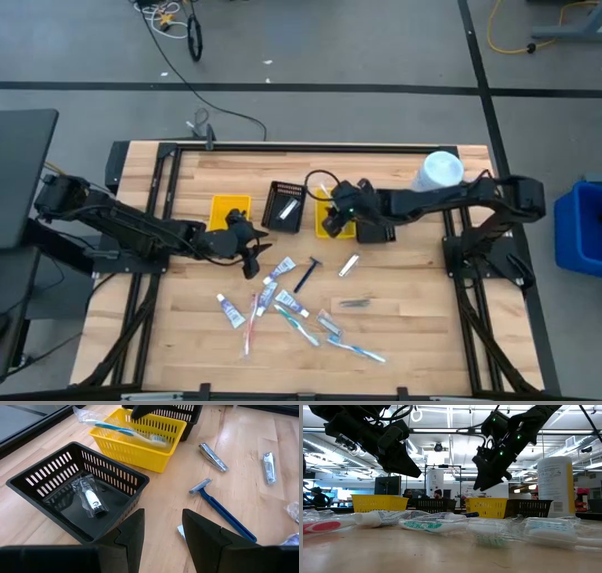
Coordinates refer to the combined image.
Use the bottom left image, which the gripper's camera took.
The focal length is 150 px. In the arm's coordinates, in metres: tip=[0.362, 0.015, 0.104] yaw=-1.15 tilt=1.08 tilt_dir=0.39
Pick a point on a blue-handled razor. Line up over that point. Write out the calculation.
Blue-handled razor: at (222, 510)
Where the gripper would land: (154, 561)
Gap right in the picture ≈ 0.103 m
Gap up in the picture ≈ 0.070 m
Picture right, in the arm's axes = (cos(yaw), sin(yaw)) = (cos(-1.15), sin(-1.15)) = (0.408, -0.913)
Picture up, in the arm's axes = (-sin(yaw), cos(yaw)) = (0.913, 0.408)
Move = gap right × picture right + gap up × picture up = 0.103 × (0.408, -0.913) + 0.070 × (0.913, 0.408) = (0.106, -0.065) m
Goal = tip + move = (0.362, 0.015) + (0.106, -0.065) = (0.468, -0.050) m
Distance to move = √(0.106² + (-0.065)²) = 0.124 m
Lined up before moving (within 0.02 m)? 0.124 ≥ 0.02, so no
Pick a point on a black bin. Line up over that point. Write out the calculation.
Black bin: at (56, 479)
Where the gripper would land: (154, 561)
Gap right in the picture ≈ -0.157 m
Gap up in the picture ≈ 0.114 m
Picture right, in the arm's axes = (cos(yaw), sin(yaw)) = (cos(-1.15), sin(-1.15)) = (0.408, -0.913)
Picture up, in the arm's axes = (-sin(yaw), cos(yaw)) = (0.913, 0.408)
Move = gap right × picture right + gap up × picture up = -0.157 × (0.408, -0.913) + 0.114 × (0.913, 0.408) = (0.040, 0.190) m
Goal = tip + move = (0.362, 0.015) + (0.040, 0.190) = (0.402, 0.205) m
Distance to move = √(0.040² + 0.190²) = 0.194 m
Lined up before moving (within 0.02 m)? 0.194 ≥ 0.02, so no
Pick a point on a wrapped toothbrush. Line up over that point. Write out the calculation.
Wrapped toothbrush: at (126, 430)
Where the gripper would land: (154, 561)
Gap right in the picture ≈ -0.052 m
Gap up in the picture ≈ 0.209 m
Picture right, in the arm's axes = (cos(yaw), sin(yaw)) = (cos(-1.15), sin(-1.15)) = (0.408, -0.913)
Picture up, in the arm's axes = (-sin(yaw), cos(yaw)) = (0.913, 0.408)
Move = gap right × picture right + gap up × picture up = -0.052 × (0.408, -0.913) + 0.209 × (0.913, 0.408) = (0.170, 0.133) m
Goal = tip + move = (0.362, 0.015) + (0.170, 0.133) = (0.532, 0.148) m
Distance to move = √(0.170² + 0.133²) = 0.216 m
Lined up before moving (within 0.02 m)? 0.216 ≥ 0.02, so no
